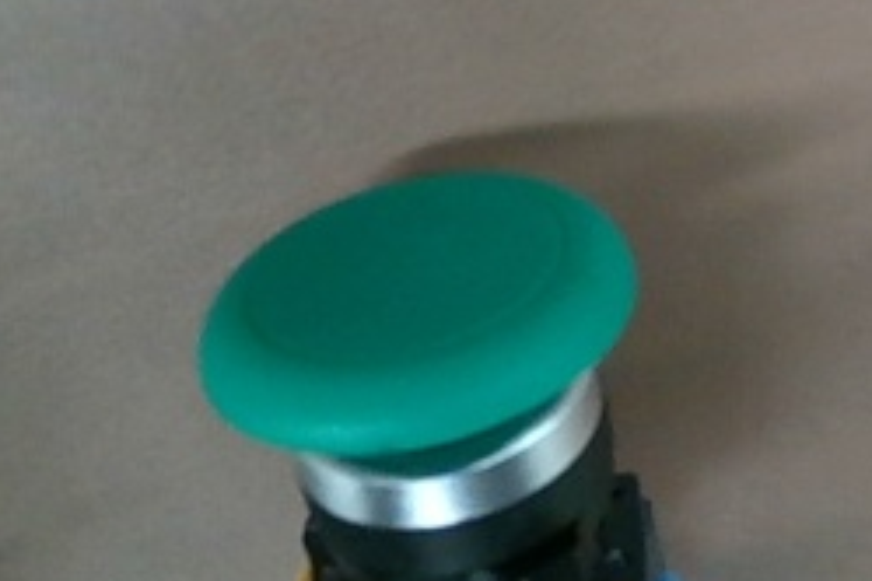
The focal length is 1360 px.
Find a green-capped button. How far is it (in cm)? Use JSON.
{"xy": [428, 309], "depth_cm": 11.2}
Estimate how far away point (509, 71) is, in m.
0.135
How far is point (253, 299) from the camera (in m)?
0.116
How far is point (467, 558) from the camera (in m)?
0.114
